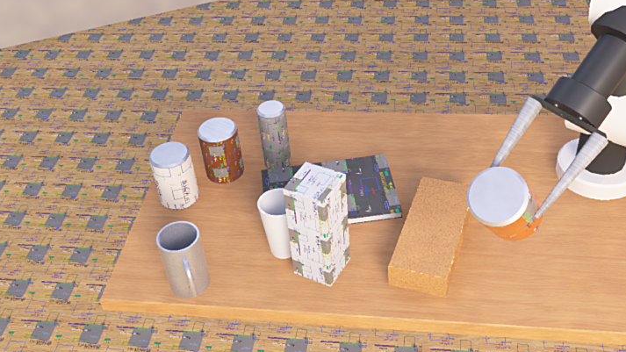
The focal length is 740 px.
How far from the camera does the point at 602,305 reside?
3.763 ft

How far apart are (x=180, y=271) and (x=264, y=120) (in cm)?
34.0

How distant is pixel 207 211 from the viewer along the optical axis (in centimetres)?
136.8

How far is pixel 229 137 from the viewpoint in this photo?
135.9cm

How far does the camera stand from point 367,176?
4.559ft

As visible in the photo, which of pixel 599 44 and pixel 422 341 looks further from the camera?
pixel 422 341

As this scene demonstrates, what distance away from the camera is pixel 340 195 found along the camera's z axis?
1.137m

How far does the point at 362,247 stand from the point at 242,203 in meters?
0.250

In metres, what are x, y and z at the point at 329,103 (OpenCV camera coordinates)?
(0.065, -0.286, 2.914)

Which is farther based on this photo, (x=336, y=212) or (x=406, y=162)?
(x=406, y=162)

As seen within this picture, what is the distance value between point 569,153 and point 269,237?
0.573m

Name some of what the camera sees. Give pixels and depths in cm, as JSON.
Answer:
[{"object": "box", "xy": [318, 223], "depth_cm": 112.4}, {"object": "can", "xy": [504, 203], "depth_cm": 88.8}, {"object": "cup", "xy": [276, 222], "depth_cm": 119.8}]

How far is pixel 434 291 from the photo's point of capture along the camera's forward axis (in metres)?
1.179

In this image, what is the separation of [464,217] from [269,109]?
1.329 ft

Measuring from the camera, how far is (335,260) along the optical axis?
47.15 inches

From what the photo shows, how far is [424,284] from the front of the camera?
117.6 cm

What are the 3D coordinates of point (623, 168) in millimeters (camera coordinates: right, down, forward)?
(548, -12, 1324)
